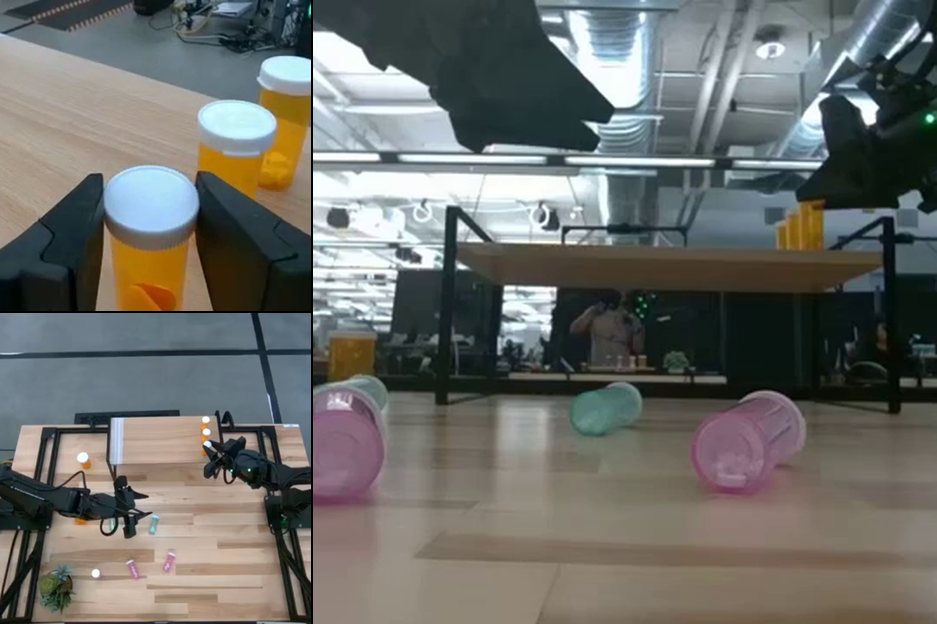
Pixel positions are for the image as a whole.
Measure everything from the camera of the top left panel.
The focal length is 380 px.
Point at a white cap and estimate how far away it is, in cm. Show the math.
Pixel: (151, 201)
Edge pixels: (104, 207), (198, 207)
Apparent size = 198 − 104 = 94 px
Physical size ≈ 2.3 cm
Distance from the camera = focal length × physical size / apparent size = 380 × 2.3 / 94 = 9.3 cm
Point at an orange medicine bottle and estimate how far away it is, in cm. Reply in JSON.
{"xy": [150, 241], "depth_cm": 8.8}
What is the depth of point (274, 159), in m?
0.185
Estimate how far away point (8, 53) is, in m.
0.361
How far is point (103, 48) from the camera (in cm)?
280.1
